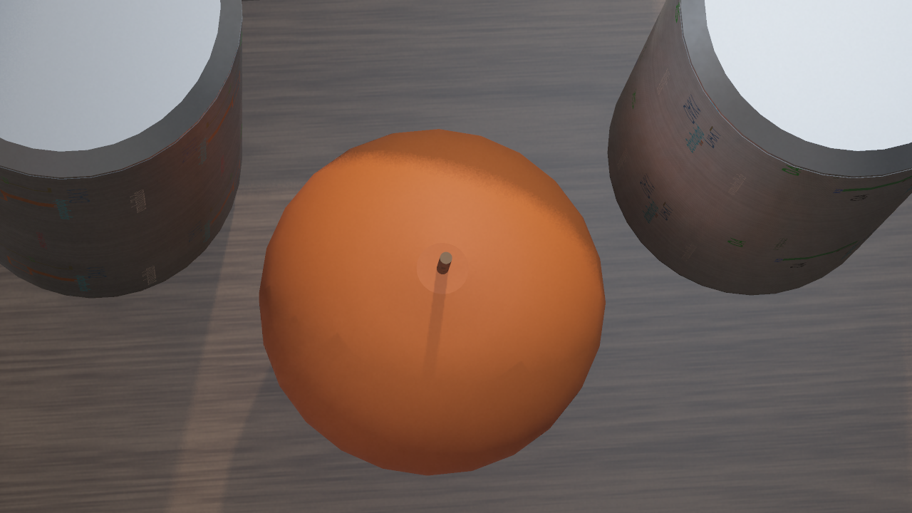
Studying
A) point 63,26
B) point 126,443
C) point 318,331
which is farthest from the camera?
point 126,443

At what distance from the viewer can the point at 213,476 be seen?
649mm

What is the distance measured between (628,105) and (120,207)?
123 mm

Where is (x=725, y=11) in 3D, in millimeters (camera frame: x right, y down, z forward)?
(52, -47, 552)

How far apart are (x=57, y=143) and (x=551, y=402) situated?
129 millimetres

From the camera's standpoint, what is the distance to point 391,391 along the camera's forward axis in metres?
0.59

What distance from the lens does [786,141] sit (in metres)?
0.55

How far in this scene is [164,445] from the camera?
25.56 inches

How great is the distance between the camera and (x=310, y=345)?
59.9 cm

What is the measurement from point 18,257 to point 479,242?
10.5 centimetres

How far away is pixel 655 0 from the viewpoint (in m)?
0.68

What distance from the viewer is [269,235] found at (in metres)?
0.66

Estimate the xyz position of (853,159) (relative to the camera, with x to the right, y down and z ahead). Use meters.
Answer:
(0.076, -0.019, 0.549)

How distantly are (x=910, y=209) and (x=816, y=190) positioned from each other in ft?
0.38

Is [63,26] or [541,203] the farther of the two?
[541,203]

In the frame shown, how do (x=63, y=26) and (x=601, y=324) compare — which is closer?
(x=63, y=26)

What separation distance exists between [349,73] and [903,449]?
0.15 meters

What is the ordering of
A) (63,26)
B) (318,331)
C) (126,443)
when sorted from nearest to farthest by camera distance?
(63,26)
(318,331)
(126,443)

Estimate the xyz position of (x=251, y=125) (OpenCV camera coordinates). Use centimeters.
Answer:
(-4.7, -3.0, 66.6)

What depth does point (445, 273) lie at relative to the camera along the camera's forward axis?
1.939 feet

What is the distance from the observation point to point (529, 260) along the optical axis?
0.60 meters

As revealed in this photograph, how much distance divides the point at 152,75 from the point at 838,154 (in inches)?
5.16

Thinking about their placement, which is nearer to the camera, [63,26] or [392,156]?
[63,26]
